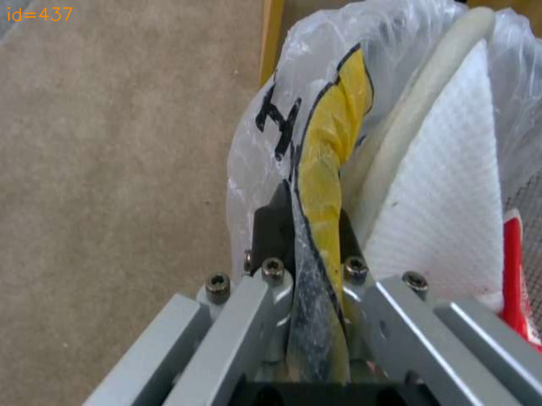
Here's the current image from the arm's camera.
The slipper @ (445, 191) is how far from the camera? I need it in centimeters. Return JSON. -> {"estimate_cm": 13.3}
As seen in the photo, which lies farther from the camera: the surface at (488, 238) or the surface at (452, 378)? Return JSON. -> {"estimate": "surface at (488, 238)"}
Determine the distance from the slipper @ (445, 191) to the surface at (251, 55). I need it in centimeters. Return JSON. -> {"estimate_cm": 65.7}
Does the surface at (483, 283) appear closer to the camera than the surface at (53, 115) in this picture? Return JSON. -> {"estimate": true}
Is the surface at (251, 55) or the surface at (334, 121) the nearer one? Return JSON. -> {"estimate": "surface at (334, 121)"}
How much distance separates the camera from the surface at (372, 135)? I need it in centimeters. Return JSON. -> {"estimate_cm": 14.3}
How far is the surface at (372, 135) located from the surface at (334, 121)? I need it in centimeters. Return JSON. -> {"estimate_cm": 4.2}
